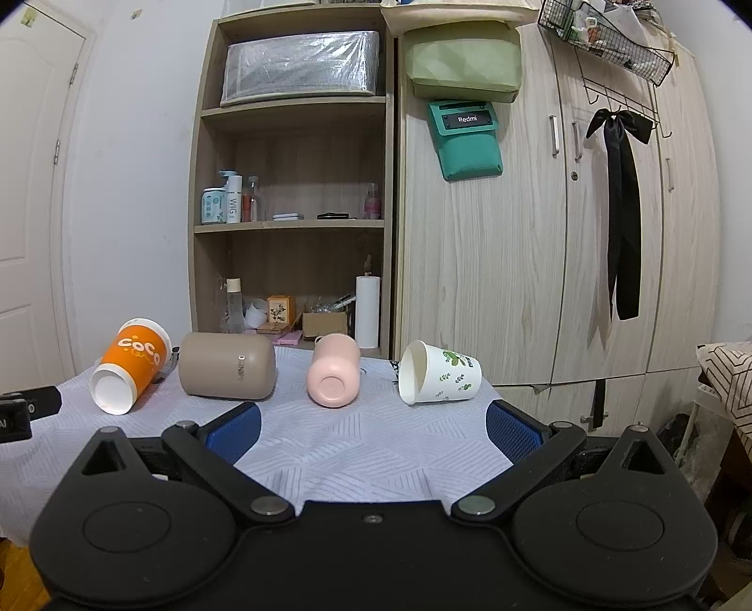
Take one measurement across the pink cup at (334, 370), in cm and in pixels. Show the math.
Actual size ≈ 5.3 cm
Opposite edges: (308, 369), (359, 371)
Apparent size = √((359 − 308)² + (371 − 369)²) = 51 px
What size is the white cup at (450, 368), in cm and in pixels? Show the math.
Actual size ≈ 9.7 cm
Opposite edges: (398, 373), (480, 366)
Apparent size = √((480 − 398)² + (373 − 366)²) = 82 px
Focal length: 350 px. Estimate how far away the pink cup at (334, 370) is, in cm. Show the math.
Distance from the camera = focal length × actual size / apparent size = 350 × 5.3 / 51 = 36.4 cm
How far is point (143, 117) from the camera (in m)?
0.96
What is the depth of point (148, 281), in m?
1.10
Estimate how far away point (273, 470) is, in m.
0.25
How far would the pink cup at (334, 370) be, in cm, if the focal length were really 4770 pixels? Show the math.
Distance from the camera = focal length × actual size / apparent size = 4770 × 5.3 / 51 = 495.7 cm
